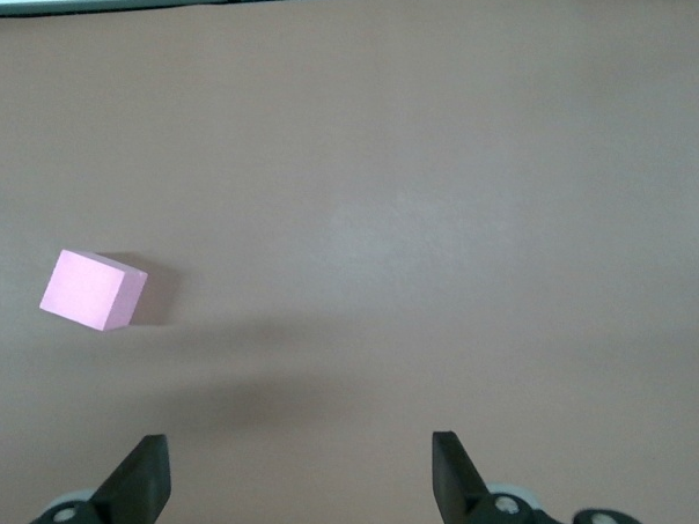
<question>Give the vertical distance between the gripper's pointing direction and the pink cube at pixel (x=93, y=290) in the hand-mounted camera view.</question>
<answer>Jog 0.017 m up.</answer>
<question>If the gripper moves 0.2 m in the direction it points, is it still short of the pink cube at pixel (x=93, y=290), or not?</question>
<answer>Yes.</answer>
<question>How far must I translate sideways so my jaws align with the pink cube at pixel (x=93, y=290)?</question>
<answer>Best guess: 0.207 m left.</answer>
